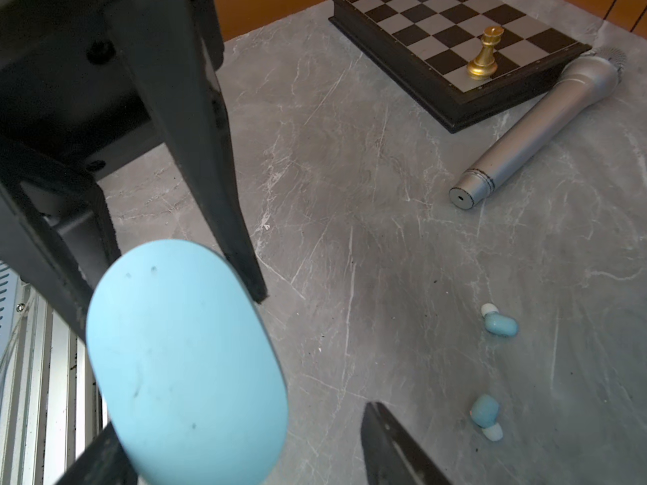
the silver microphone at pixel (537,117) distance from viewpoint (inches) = 15.2
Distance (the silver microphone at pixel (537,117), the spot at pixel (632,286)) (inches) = 6.4
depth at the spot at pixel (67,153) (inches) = 4.2
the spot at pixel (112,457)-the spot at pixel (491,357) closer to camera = spot at pixel (112,457)
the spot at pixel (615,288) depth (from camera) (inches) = 13.1
